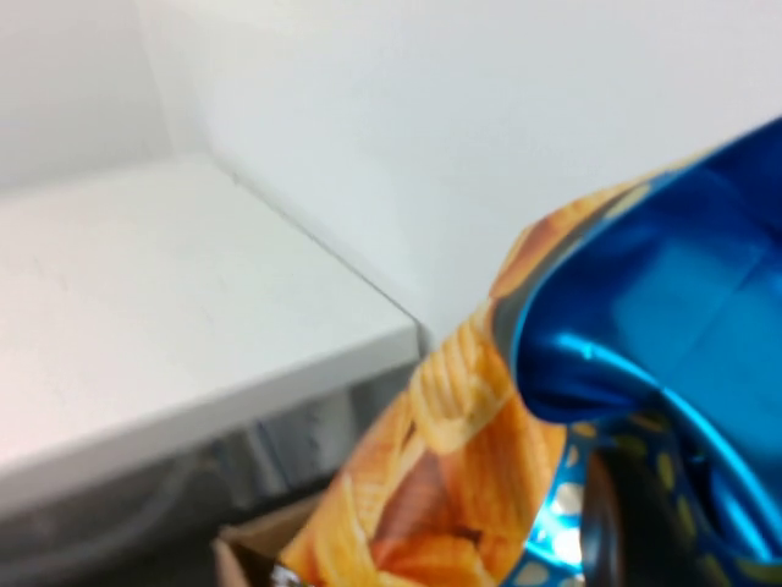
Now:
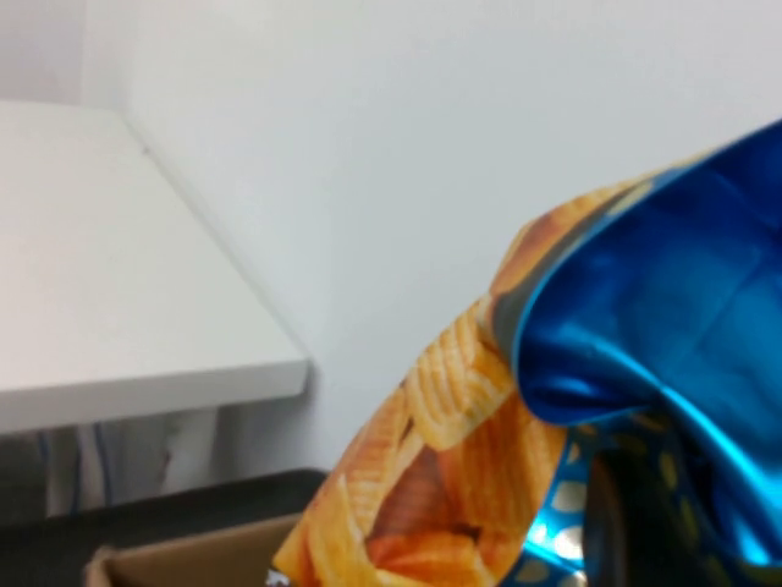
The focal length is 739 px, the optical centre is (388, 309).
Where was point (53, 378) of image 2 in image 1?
[194, 396]
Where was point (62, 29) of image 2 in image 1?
[138, 91]
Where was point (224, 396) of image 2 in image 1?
[348, 379]
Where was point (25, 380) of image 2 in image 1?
[172, 404]
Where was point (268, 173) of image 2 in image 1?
[336, 163]
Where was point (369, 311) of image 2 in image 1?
[456, 265]
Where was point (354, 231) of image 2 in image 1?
[423, 193]
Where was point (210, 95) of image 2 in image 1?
[271, 108]
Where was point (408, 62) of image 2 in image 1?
[425, 15]
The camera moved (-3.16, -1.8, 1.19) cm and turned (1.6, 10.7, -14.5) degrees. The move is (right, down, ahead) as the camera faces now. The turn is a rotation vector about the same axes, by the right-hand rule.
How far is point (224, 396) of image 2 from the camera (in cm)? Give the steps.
In image 1: (348, 379)
Lens distortion: small
With the camera's turn undone = (348, 379) rotated by (-1.6, -10.7, 14.5) degrees = (188, 372)
Parallax in x = 188 - 224 = -36 px
Pixels from centre = 188 - 388 = -200 px
Depth = (focal length · move right - pixels from centre · move ahead) / parallax = (739 · (-3.16) - (-200) · 1.19) / (-36) = (-2335.24 - (-238)) / (-36) = -2097.24 / (-36) = 58.3 cm
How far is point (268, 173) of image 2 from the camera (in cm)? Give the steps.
In image 1: (336, 163)
Lens distortion: small
With the camera's turn undone = (336, 163) rotated by (-1.6, -10.7, 14.5) degrees = (233, 154)
Parallax in x = 233 - 268 = -35 px
Pixels from centre = 233 - 388 = -155 px
Depth = (focal length · move right - pixels from centre · move ahead) / parallax = (739 · (-3.16) - (-155) · 1.19) / (-35) = (-2335.24 - (-184.45)) / (-35) = -2150.79 / (-35) = 61.5 cm
